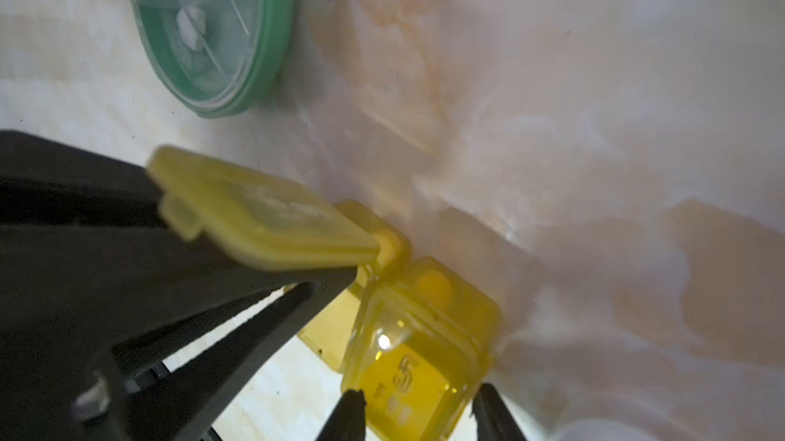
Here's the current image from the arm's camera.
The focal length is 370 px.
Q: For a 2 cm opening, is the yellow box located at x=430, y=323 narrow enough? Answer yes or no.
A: no
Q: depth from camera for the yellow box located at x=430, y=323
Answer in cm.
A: 9.1 cm from the camera.
